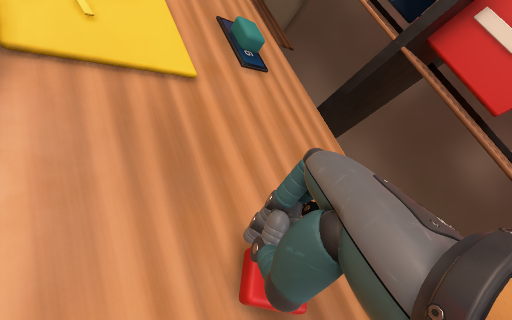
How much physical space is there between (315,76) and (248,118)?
51.28 inches

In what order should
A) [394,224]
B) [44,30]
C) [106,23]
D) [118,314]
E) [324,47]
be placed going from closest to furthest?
[394,224]
[118,314]
[44,30]
[106,23]
[324,47]

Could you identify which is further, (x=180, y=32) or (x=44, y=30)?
(x=180, y=32)

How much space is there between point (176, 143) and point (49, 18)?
179 millimetres

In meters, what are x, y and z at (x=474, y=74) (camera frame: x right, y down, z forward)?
(0.561, -0.219, 0.559)

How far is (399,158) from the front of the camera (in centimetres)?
116.8

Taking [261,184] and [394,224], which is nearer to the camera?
[394,224]

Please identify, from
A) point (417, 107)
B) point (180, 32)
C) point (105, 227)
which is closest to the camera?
point (105, 227)

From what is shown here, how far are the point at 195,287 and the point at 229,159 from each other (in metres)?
0.145

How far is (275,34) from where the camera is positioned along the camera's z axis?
1.010 m

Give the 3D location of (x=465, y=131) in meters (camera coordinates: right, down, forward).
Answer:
(0.934, -0.127, 0.970)

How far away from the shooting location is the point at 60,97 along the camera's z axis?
0.662 ft

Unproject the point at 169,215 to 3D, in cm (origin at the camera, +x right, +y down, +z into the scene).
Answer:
(-8.1, 5.2, 20.3)

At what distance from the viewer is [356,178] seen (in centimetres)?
9.9

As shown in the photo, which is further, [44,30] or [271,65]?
[271,65]

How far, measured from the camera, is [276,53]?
0.540 metres

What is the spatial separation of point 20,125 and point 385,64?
0.796m

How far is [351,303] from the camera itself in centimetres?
27.3

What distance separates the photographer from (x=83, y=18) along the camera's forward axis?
0.249 metres

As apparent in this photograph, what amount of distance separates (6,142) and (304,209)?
23.6 centimetres

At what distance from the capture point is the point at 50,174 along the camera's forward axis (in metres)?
0.169

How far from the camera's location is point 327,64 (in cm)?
140.3

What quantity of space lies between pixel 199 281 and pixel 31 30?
0.929ft
